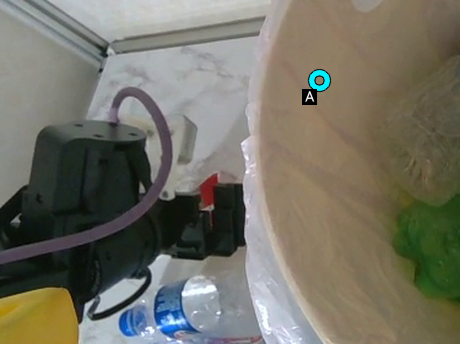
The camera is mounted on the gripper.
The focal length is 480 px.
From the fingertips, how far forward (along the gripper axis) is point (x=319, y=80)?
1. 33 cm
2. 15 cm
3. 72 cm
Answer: 2
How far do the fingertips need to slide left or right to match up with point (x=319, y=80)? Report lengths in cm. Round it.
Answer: Right: 1 cm.
